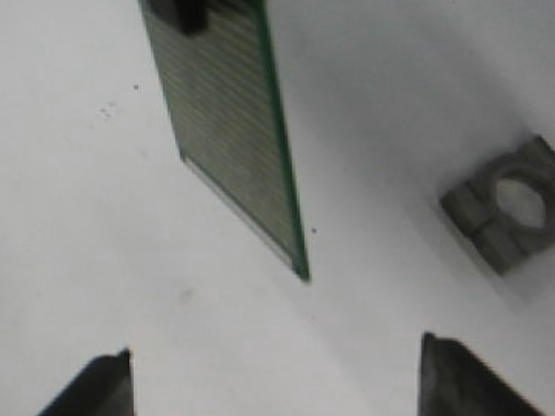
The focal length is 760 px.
Measured from the camera, the surface at (420, 241) is 304 millimeters away.
The surface at (322, 316) has a depth from the camera of 287 millimeters.
The surface at (546, 208) has a depth from the camera of 315 millimeters.
In the real scene, the surface at (322, 316) and the surface at (546, 208) are separated by 106 millimeters, point to point.
The estimated distance from the surface at (531, 395) to the surface at (534, 335) is 23 millimeters.
